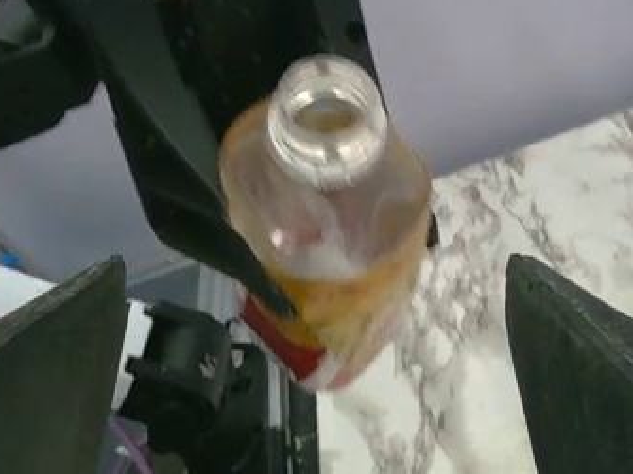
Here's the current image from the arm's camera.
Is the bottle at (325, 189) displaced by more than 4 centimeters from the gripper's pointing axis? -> No.
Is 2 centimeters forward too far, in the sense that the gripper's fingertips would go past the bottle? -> No.
